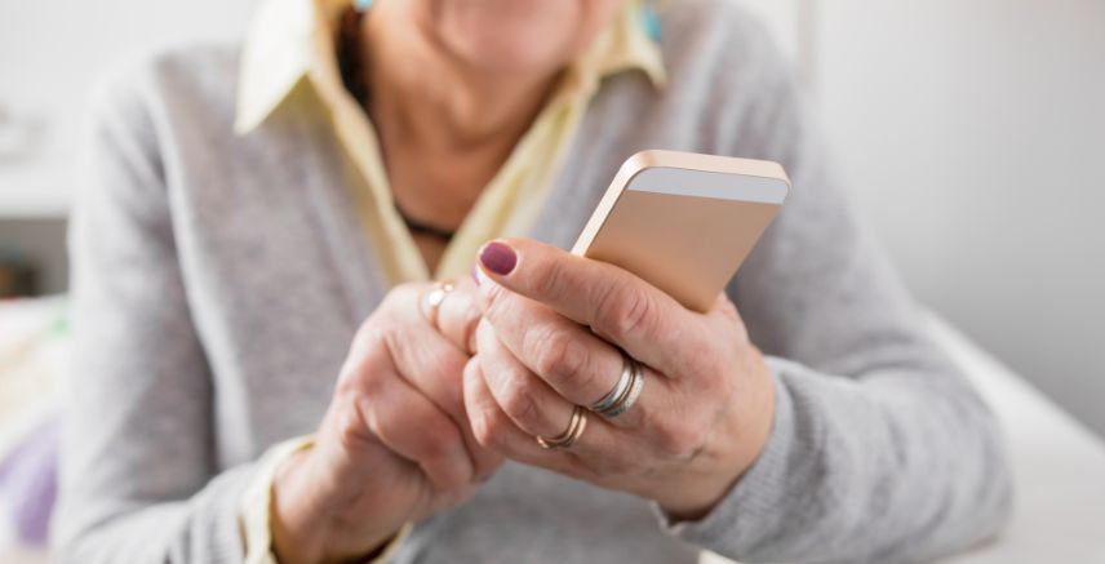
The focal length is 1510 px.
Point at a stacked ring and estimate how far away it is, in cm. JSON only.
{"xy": [622, 391], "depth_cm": 48.9}
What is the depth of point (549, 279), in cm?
45.5
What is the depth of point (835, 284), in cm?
72.4
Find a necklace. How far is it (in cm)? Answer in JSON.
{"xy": [360, 98], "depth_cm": 77.3}
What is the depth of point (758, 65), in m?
0.775
